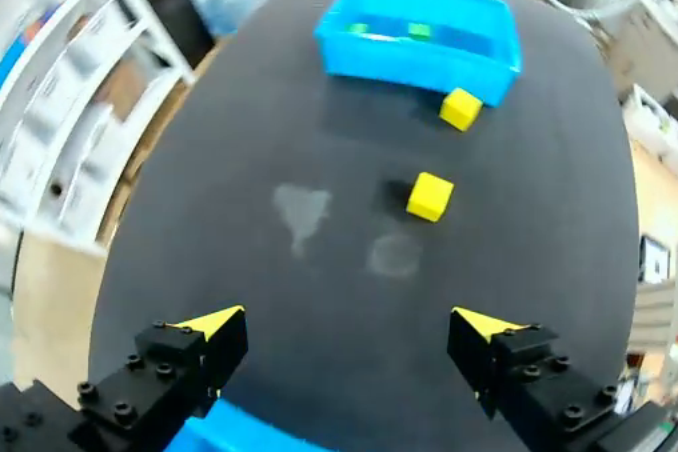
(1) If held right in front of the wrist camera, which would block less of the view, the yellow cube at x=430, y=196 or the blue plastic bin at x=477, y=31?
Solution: the yellow cube
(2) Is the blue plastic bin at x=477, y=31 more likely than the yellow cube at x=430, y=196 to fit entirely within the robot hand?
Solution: no
